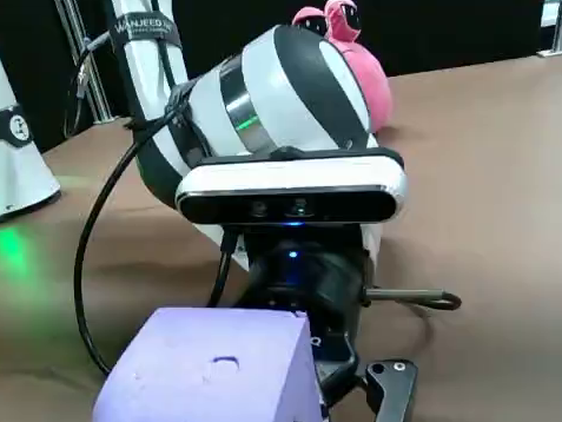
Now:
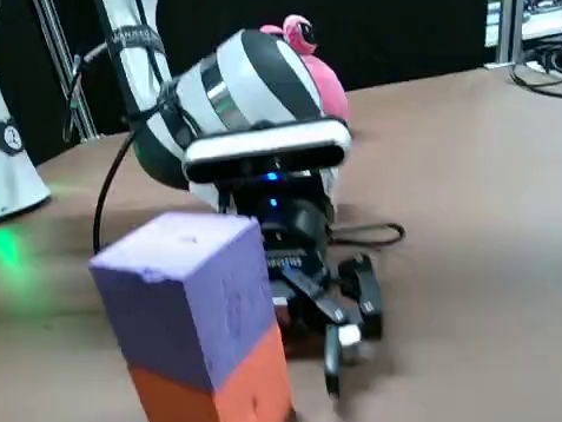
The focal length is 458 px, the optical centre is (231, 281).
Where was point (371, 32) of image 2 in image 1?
[413, 11]
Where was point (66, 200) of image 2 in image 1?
[77, 196]
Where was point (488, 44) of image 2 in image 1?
[544, 23]
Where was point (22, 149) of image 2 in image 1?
[30, 139]
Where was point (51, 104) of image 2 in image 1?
[63, 83]
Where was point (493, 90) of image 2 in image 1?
[553, 84]
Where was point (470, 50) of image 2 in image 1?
[523, 33]
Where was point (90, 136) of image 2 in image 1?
[104, 118]
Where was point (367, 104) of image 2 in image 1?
[410, 94]
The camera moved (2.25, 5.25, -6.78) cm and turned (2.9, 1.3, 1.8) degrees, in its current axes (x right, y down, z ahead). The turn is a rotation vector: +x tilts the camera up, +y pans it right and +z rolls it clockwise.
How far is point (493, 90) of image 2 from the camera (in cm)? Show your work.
In image 1: (553, 84)
Lens distortion: small
With the camera's turn undone = (553, 84) rotated by (-2.9, -1.3, -1.8) degrees = (526, 104)
Shift in x = 526 − 493 = 33 px
Pixels from centre = 526 − 231 = 295 px
Depth = (focal length × move right − pixels from centre × move ahead) / shift = (458 × 2.25 − 295 × (-6.78)) / 33 = (1030.5 − (-2000.1)) / 33 = 3030.6 / 33 = 91.8 cm
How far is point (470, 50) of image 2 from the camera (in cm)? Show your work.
In image 1: (523, 33)
Lens distortion: small
With the camera's turn undone = (523, 33) rotated by (-2.9, -1.3, -1.8) degrees = (494, 57)
Shift in x = 494 − 470 = 24 px
Pixels from centre = 494 − 231 = 263 px
Depth = (focal length × move right − pixels from centre × move ahead) / shift = (458 × 2.25 − 263 × (-6.78)) / 24 = (1030.5 − (-1783.14)) / 24 = 2813.64 / 24 = 117.2 cm
